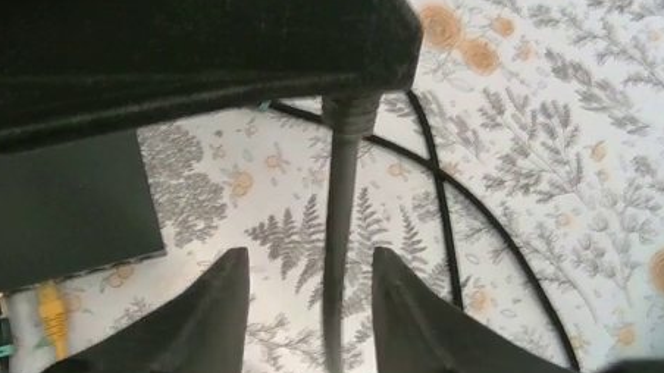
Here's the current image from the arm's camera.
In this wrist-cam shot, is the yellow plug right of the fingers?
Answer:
no
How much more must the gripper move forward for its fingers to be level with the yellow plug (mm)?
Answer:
around 79 millimetres
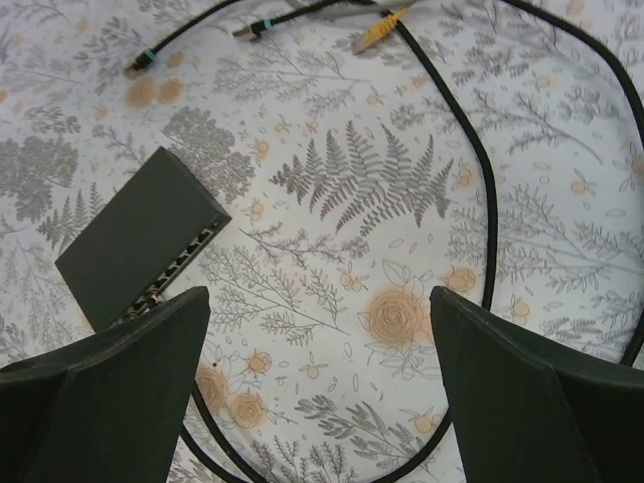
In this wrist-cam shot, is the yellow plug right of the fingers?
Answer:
yes
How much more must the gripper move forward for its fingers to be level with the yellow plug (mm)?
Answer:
around 295 millimetres
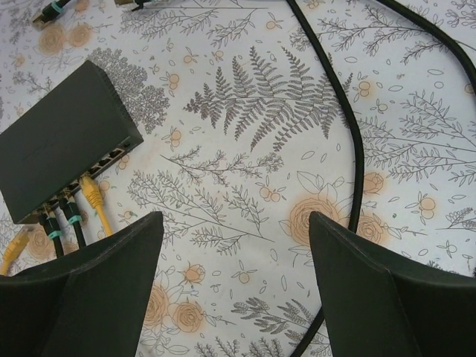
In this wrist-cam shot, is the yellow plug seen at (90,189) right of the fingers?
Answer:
no
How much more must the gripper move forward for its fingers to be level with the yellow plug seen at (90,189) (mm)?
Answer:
around 98 millimetres
